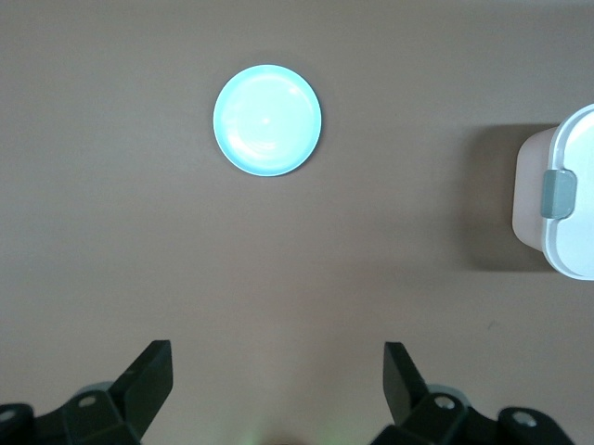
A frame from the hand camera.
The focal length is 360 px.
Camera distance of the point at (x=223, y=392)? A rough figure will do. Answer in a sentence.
From where the picture was taken, the point at (x=223, y=392) is about 71 centimetres away.
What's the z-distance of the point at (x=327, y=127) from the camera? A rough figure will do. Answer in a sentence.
The distance from the camera to the point at (x=327, y=127) is 63 centimetres.
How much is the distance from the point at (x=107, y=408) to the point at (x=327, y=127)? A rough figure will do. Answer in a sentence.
The estimated distance from the point at (x=327, y=127) to the point at (x=107, y=408) is 58 centimetres.
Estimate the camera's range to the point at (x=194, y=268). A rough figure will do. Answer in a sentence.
The distance between the lens and the point at (x=194, y=268) is 67 centimetres.
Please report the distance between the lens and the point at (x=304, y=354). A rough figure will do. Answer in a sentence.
From the lens, the point at (x=304, y=354) is about 69 centimetres away.
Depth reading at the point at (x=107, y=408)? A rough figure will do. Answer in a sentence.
The point at (x=107, y=408) is at a depth of 10 centimetres.
